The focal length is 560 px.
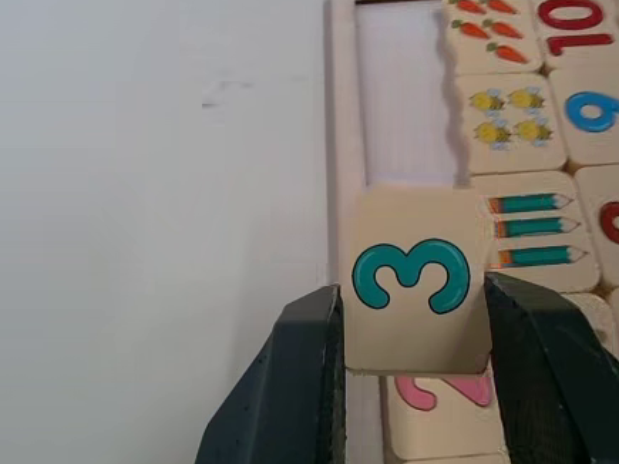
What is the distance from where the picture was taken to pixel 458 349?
0.094 meters

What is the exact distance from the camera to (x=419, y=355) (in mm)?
95

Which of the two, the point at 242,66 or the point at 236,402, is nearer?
the point at 236,402

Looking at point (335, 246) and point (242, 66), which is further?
point (242, 66)

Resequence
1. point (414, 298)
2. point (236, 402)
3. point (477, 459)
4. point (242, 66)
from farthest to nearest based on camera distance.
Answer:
1. point (242, 66)
2. point (477, 459)
3. point (414, 298)
4. point (236, 402)

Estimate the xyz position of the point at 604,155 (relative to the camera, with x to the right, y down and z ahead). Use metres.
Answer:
(0.083, -0.022, 0.151)

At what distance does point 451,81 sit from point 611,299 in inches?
3.25

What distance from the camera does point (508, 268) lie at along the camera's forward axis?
0.139 m

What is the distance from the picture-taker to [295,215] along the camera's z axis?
16.2cm

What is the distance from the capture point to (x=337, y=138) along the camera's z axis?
0.171 m

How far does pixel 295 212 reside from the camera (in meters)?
0.162

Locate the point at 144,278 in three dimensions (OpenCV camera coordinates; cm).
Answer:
(-4.5, 1.3, 16.0)

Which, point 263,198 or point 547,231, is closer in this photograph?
point 547,231

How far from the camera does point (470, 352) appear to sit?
0.308 ft

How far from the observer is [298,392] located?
0.070 metres

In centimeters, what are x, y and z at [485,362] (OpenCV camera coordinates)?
(3.0, 2.2, 9.3)

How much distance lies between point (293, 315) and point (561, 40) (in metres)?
0.139

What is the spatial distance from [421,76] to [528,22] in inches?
1.60

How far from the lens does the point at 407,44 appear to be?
0.185 meters

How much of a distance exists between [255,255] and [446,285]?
0.072 meters

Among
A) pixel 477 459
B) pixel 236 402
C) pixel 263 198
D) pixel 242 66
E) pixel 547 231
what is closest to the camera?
pixel 236 402

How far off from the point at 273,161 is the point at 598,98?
0.326 ft

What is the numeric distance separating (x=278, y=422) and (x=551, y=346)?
1.44 inches
